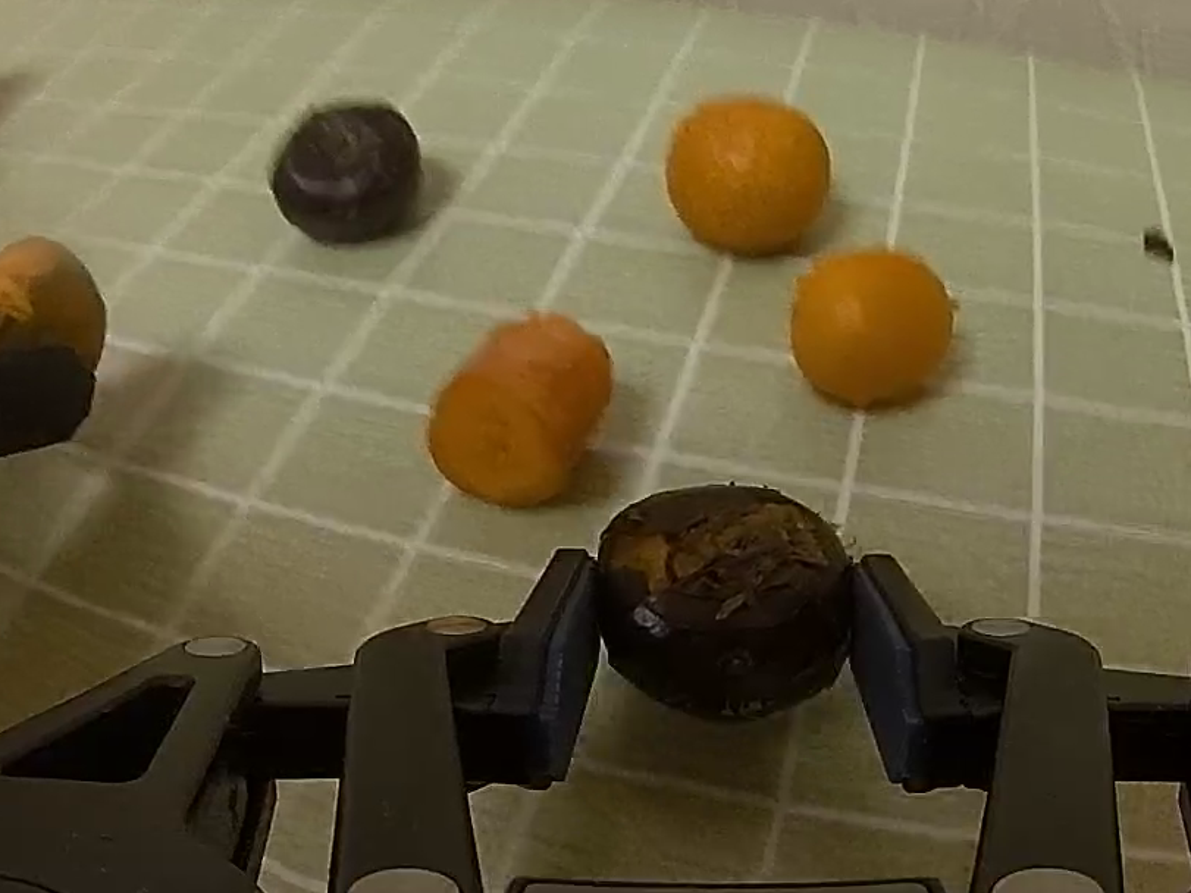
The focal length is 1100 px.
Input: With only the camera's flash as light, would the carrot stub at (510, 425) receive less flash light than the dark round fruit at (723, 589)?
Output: Yes
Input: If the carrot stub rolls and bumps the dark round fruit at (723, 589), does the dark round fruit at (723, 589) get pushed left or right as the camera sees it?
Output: Right
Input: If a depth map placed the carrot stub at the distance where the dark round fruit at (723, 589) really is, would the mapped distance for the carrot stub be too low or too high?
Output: Too low
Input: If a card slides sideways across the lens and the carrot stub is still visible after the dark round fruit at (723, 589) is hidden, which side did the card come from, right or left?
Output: Right
